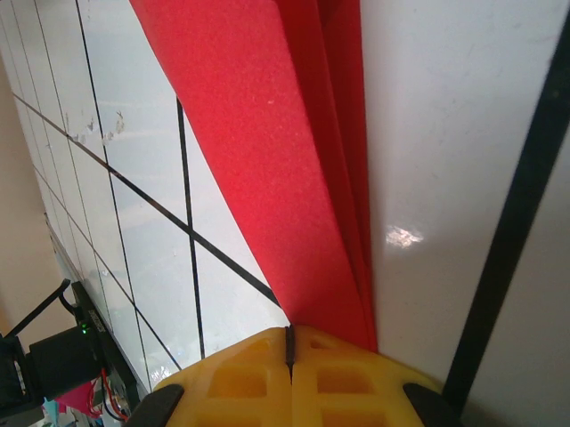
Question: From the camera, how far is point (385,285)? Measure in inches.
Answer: 2.7 in.

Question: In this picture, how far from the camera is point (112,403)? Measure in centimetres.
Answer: 37.6 cm.

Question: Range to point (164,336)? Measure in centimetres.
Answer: 20.7 cm.

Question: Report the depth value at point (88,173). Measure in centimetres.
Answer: 24.7 cm.

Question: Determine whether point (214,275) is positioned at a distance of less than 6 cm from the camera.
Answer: Nope.

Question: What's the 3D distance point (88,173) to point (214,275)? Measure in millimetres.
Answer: 171 mm.

